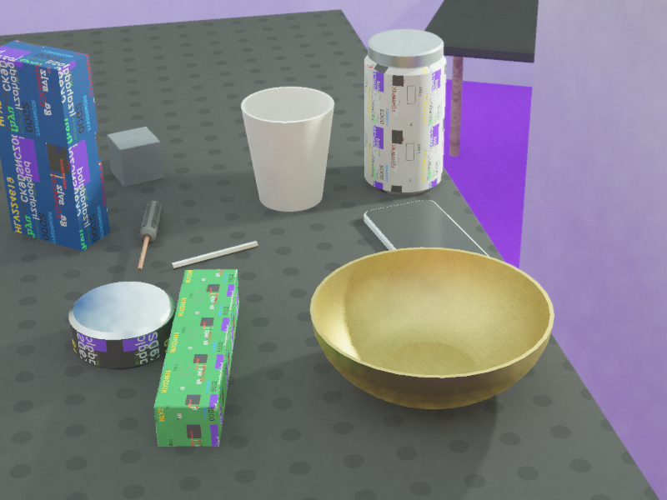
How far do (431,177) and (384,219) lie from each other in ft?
0.286

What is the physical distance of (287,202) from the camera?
117.1cm

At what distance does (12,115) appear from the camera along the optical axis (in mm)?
1077

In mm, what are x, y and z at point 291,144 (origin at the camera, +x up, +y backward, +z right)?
(100, -1131, -40)

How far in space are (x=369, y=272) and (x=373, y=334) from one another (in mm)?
52

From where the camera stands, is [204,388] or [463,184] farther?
[463,184]

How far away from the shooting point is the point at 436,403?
0.853 m

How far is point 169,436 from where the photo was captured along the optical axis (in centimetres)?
85.7

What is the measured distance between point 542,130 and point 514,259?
3.210 ft

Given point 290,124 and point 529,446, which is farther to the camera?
point 290,124

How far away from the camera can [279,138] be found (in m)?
1.128

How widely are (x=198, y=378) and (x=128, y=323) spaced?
9.8 cm

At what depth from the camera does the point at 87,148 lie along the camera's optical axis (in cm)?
108.5

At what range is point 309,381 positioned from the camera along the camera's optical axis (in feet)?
3.053

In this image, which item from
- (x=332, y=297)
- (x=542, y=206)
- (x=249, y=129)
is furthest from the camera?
(x=542, y=206)

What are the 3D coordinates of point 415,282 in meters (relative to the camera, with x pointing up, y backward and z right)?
(-0.027, -0.991, 0.068)

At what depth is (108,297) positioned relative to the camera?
0.976 metres
